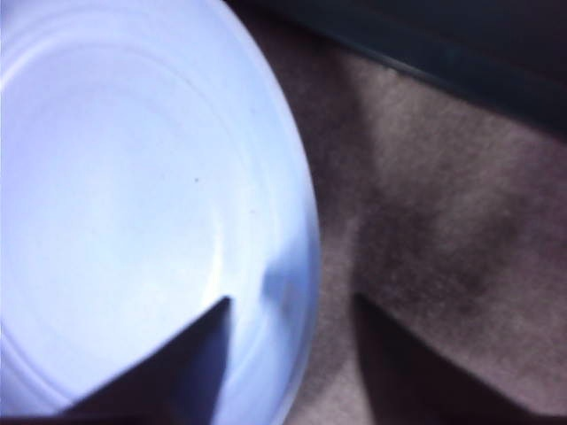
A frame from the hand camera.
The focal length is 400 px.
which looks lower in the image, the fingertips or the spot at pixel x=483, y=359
The spot at pixel x=483, y=359.

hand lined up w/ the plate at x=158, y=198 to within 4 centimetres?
No.

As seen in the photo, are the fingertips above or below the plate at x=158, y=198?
Below.

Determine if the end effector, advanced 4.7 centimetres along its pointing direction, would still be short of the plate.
No.

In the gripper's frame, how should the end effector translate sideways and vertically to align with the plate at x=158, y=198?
4.9 centimetres left / 2.4 centimetres up.

